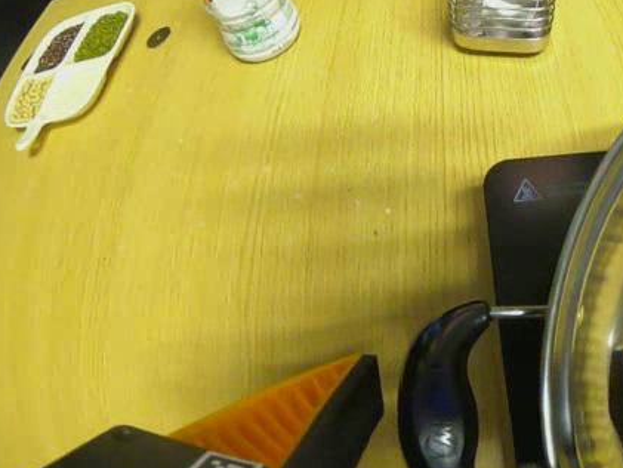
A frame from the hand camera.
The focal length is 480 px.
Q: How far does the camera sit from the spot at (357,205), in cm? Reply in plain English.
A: Approximately 28.7 cm.
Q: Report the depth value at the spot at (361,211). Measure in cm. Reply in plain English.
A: I'd estimate 28.4 cm.
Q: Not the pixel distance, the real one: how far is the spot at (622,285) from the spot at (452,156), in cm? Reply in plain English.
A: About 15.2 cm apart.
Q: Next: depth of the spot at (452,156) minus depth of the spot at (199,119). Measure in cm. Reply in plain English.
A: Something like -9.3 cm.
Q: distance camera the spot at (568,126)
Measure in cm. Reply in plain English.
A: Maybe 25.3 cm.
